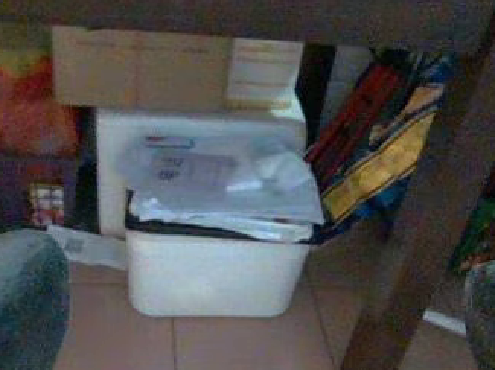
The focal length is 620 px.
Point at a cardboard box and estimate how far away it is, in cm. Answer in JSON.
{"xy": [105, 67], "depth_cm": 103.7}
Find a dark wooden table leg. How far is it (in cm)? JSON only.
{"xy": [491, 82], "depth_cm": 64.1}
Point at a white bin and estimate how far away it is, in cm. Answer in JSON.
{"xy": [180, 273], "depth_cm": 102.6}
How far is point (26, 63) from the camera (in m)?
1.070
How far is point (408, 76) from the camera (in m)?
1.290
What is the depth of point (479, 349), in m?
0.099
